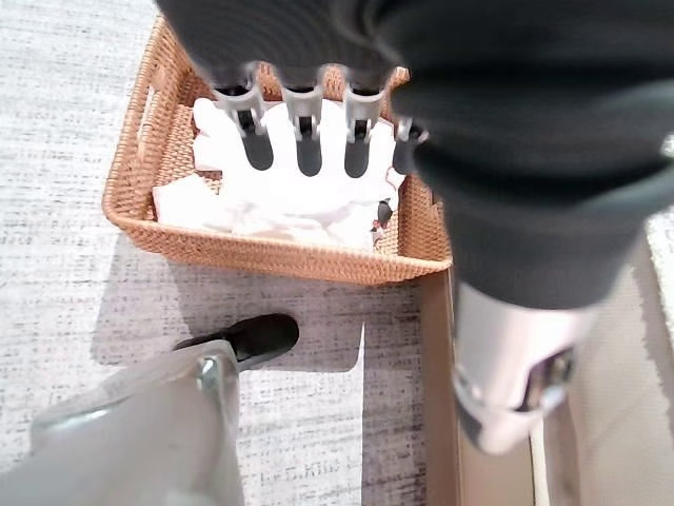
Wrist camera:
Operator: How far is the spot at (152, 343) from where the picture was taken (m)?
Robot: 0.518 m
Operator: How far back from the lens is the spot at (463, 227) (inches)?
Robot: 2.8 in
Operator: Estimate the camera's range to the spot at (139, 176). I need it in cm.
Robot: 39.7 cm
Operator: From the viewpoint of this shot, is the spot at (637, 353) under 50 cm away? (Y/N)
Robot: Y
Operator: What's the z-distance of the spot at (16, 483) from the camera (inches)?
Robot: 4.5 in
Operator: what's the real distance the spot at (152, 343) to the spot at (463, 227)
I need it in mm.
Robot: 570 mm
